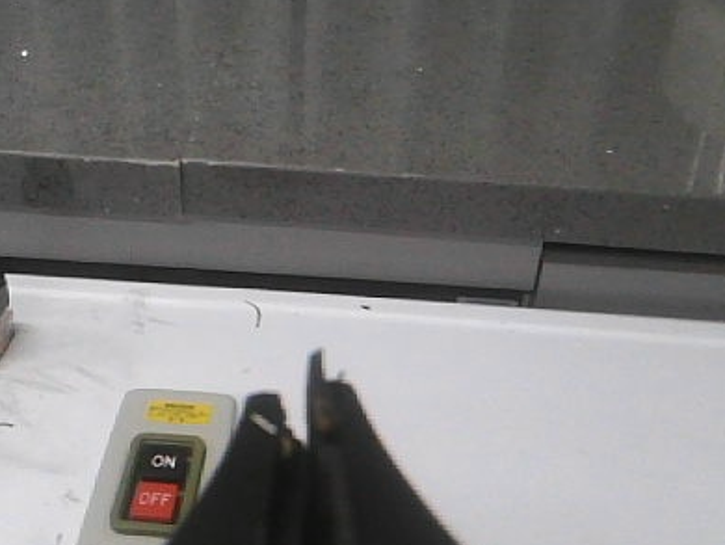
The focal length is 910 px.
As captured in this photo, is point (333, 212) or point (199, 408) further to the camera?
point (333, 212)

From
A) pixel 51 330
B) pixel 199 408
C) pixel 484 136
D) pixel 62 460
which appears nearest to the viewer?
pixel 199 408

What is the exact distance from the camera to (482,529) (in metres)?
0.454

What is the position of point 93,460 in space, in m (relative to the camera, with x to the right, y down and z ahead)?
(-0.137, 0.095, 0.465)

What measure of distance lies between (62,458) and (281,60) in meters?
0.339

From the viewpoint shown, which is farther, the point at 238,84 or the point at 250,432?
the point at 238,84

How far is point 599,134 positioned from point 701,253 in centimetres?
9.5

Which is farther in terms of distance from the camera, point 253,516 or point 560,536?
point 560,536

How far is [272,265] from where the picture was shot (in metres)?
0.591

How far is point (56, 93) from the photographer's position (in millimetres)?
598

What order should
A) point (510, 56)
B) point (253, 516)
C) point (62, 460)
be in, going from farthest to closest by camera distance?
1. point (510, 56)
2. point (62, 460)
3. point (253, 516)

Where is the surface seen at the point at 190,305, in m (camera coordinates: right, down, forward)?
(-0.108, 0.021, 0.573)

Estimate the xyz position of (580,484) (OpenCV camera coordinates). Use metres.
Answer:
(0.109, 0.106, 0.482)

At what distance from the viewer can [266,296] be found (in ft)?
1.924

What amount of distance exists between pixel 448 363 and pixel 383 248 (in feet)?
0.278

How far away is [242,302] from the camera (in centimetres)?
58.1

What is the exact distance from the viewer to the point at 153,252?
1.919 ft

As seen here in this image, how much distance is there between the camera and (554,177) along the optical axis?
1.790 ft

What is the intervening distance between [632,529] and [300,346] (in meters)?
0.202

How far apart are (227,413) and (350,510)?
0.353 m

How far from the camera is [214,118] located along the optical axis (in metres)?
0.582

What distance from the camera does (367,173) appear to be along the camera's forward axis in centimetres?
53.6

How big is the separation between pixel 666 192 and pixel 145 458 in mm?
327
